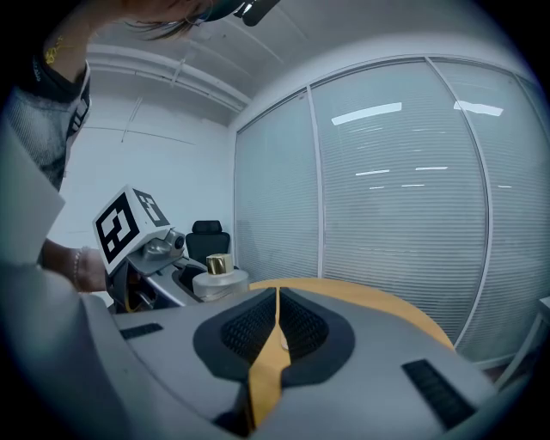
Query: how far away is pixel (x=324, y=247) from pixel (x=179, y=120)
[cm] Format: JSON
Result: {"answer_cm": 215.9}
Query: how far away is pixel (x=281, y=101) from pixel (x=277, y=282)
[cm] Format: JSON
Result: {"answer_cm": 162.5}
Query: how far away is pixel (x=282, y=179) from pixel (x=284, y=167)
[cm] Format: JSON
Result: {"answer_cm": 10.6}
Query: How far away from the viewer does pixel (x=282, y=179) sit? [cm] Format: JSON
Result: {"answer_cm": 107.3}
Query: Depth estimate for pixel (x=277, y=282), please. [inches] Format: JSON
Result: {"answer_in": 30.9}
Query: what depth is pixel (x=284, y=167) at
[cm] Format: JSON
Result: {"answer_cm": 105.4}
